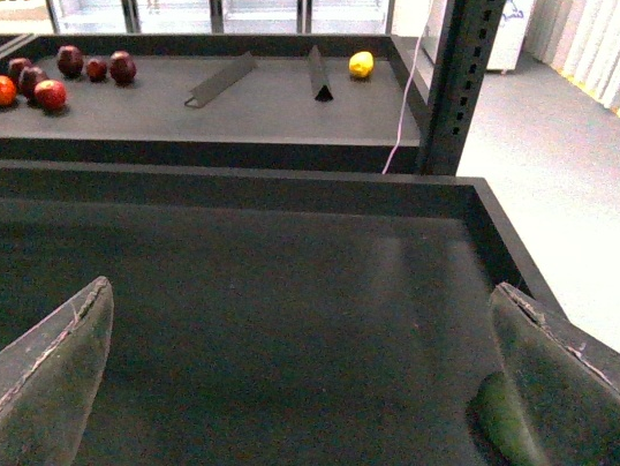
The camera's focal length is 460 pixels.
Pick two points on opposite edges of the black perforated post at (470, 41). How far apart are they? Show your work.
True span ≈ 7.4 cm
Edge pixels: (441, 33), (491, 47)
Apparent span = √((491 − 441)² + (47 − 33)²) = 52 px
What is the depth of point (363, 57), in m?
1.299
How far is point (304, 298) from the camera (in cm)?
63.2
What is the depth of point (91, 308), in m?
0.087
